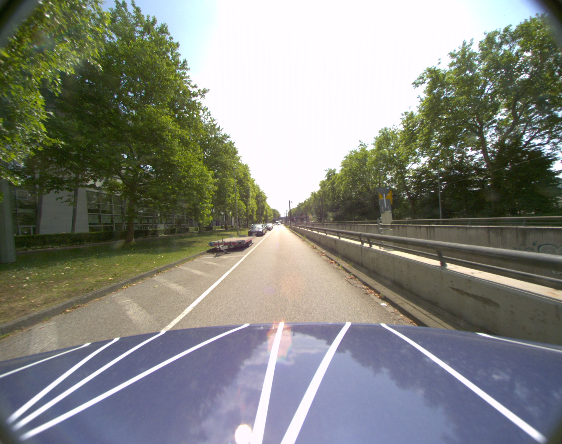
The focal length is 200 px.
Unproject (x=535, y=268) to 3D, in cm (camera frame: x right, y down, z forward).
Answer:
(1018, 176, 792)

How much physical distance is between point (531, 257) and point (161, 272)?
14.4m

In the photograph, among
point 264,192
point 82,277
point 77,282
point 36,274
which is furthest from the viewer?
point 264,192

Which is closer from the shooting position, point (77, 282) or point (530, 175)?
point (77, 282)

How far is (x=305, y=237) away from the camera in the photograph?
59.1ft

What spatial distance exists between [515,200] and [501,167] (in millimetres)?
3294

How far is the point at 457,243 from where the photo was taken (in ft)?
37.3

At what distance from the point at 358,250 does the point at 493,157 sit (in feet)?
88.1

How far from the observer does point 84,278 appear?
21.3 ft

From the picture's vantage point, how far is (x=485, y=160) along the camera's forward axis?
24390mm

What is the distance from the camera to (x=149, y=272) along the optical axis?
700 centimetres

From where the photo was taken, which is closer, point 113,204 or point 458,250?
point 458,250

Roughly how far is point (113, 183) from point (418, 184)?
128ft

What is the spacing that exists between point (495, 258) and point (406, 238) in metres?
6.70

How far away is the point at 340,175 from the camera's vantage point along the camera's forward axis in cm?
3734

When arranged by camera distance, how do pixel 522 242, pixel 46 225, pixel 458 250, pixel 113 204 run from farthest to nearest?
pixel 113 204, pixel 46 225, pixel 458 250, pixel 522 242

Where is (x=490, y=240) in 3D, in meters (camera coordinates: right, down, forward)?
(10.13, 0.77, 9.59)

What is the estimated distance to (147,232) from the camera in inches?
1118

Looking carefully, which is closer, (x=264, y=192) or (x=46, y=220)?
(x=46, y=220)

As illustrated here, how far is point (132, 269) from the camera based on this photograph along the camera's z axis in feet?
24.8

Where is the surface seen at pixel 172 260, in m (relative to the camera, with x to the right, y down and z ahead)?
(-5.11, 1.68, 9.17)

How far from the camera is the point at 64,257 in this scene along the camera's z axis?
10600 mm

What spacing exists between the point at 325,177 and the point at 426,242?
57.5m
